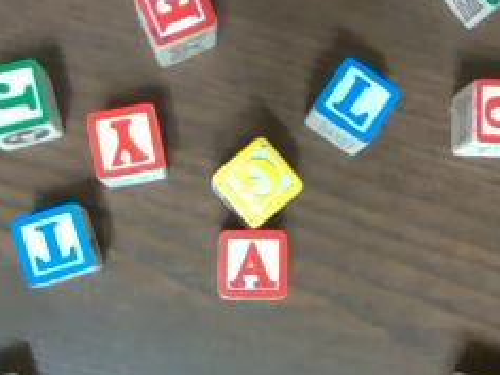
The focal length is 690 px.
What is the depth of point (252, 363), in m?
0.33
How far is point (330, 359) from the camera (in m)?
0.34
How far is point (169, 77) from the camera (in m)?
0.34
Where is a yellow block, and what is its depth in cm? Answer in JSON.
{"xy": [258, 184], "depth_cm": 30.7}
